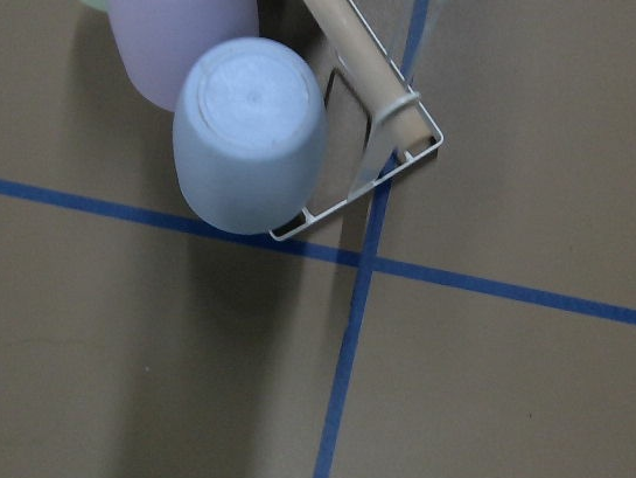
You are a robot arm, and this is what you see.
[request] Estimate depth: the point at (x=11, y=152). Use cm.
[reply] roughly 36.6 cm
[request] depth of the point at (x=447, y=404)
Use cm.
[reply] roughly 35.8 cm
[request] How much distance separates the camera from the point at (x=505, y=47)? Use cm.
[reply] roughly 37.6 cm
[request] How far does the camera sit from the point at (x=421, y=229)? Use cm.
[reply] roughly 36.6 cm
